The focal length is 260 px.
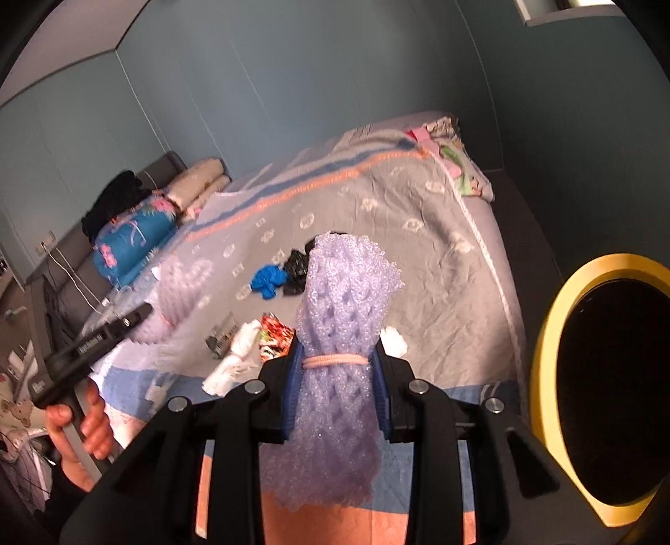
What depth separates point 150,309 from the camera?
22.6 centimetres

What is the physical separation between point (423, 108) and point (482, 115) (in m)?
0.374

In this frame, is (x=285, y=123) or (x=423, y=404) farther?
(x=285, y=123)

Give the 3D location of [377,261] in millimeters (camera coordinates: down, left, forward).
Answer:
(-5, -18, 116)

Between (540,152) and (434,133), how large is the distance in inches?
18.20

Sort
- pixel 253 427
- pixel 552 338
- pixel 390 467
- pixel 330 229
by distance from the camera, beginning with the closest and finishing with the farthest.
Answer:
pixel 253 427 < pixel 552 338 < pixel 390 467 < pixel 330 229

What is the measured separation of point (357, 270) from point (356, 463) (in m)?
0.083

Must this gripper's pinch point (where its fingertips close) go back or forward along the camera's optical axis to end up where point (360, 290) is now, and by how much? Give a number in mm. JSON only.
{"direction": "back", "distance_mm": 21}

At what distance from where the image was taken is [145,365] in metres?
0.483

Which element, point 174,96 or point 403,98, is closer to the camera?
point 403,98

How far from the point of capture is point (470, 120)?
122.0cm

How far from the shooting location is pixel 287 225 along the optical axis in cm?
65.6

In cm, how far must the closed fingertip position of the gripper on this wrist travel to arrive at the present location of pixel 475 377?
17.9

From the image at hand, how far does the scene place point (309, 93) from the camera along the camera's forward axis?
138.4 centimetres

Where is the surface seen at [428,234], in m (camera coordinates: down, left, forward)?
(-0.064, -0.157, 0.417)

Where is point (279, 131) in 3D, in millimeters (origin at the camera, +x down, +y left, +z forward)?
(-1016, 414, 1636)

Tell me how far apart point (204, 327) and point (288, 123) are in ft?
5.171

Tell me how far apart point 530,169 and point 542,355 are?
114.1 cm

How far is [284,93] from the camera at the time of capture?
4.636 ft

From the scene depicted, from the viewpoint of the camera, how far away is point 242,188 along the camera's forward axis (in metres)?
1.522

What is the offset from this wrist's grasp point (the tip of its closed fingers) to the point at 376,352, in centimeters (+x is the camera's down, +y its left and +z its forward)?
(-0.3, -1.6, -2.5)

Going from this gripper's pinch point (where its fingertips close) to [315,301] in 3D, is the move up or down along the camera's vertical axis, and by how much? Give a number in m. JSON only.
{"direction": "up", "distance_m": 0.024}

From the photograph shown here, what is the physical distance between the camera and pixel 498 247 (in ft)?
1.182

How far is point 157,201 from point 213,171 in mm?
598

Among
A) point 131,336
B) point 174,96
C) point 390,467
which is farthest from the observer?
point 174,96

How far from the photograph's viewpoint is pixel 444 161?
0.568 meters

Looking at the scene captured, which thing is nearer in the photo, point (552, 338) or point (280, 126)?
point (552, 338)
